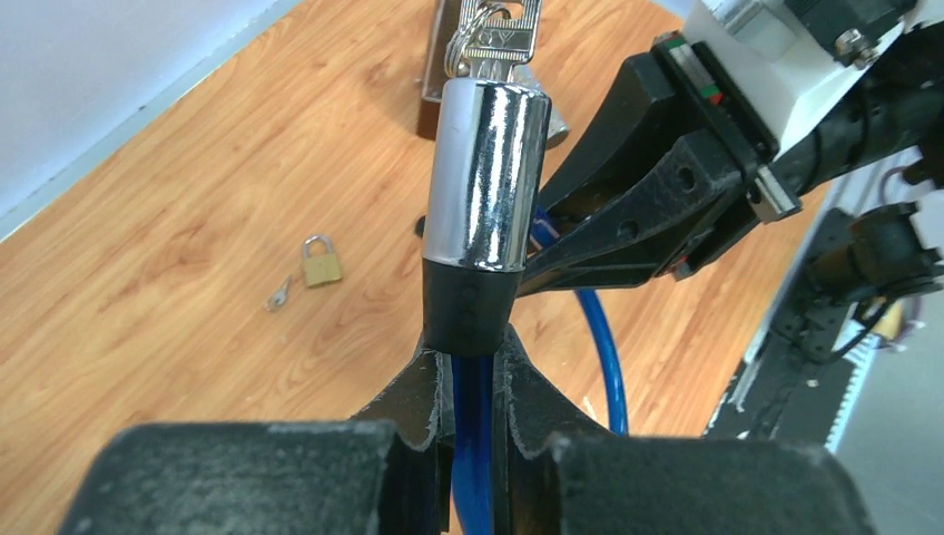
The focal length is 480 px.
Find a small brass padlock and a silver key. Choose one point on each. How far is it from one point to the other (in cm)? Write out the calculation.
Small brass padlock: at (320, 266), depth ≈ 51.1 cm
Silver key: at (493, 44), depth ≈ 10.6 cm
Offset across the image ≈ 17.9 cm
Depth offset = 51.1 − 10.6 = 40.5 cm
Distance = √(offset across the image² + depth offset²) = √(17.9² + 40.5²) = 44.3 cm
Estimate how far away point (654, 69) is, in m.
0.166
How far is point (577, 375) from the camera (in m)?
0.512
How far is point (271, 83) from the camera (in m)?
0.587
